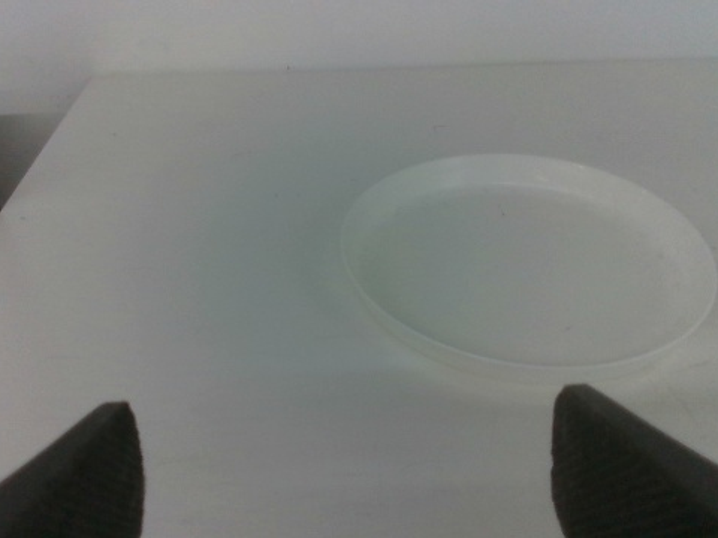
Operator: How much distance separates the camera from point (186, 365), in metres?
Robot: Depth: 0.315 metres.
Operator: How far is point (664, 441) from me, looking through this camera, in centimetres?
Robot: Its depth is about 9.7 centimetres.
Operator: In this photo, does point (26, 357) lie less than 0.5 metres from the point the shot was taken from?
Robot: yes
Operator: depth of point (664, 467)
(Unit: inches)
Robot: 3.5 inches from the camera.
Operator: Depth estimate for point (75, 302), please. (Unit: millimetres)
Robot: Approximately 352 millimetres.
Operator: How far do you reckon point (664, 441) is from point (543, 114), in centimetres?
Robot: Close to 46.9 centimetres.
